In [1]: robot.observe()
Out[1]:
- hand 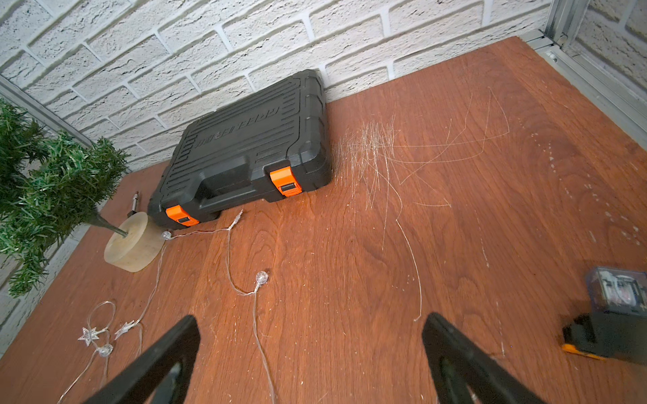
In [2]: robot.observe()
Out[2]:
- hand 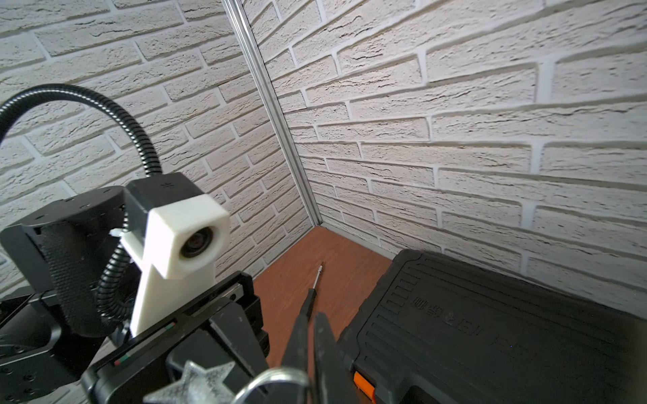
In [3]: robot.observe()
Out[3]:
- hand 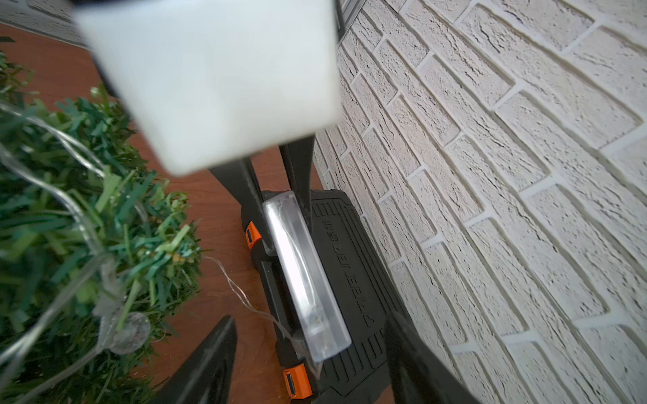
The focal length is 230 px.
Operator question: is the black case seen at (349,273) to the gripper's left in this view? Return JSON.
{"estimate": false}
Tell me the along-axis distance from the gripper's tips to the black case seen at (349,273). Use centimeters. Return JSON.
{"estimate_cm": 27.5}
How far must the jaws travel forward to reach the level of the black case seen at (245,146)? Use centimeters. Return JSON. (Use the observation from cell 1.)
{"estimate_cm": 33.9}
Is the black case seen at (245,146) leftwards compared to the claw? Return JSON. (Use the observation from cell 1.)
{"estimate": true}
